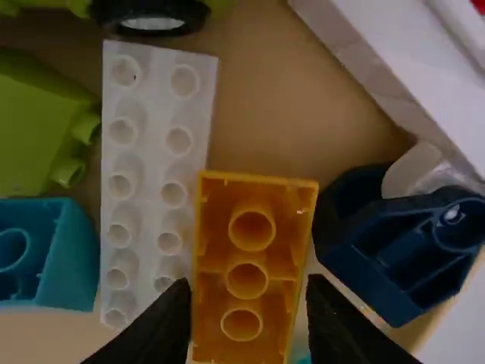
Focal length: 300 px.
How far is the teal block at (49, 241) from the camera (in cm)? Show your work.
Real size ≈ 3.3 cm
Endpoints: (49, 198), (49, 308)
Size in the image = 308 - 198 = 110 px
Depth = focal length * real size / size in the image = 300 * 3.3 / 110 = 9.0 cm
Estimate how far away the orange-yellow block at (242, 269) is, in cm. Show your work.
Real size ≈ 3.1 cm
Endpoints: (193, 265), (302, 275)
Size in the image = sqrt((302 - 193)^2 + (275 - 265)^2) = 109 px
Depth = focal length * real size / size in the image = 300 * 3.1 / 109 = 8.5 cm
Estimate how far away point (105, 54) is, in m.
0.08
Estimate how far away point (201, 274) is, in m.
0.09
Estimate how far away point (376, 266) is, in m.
0.07
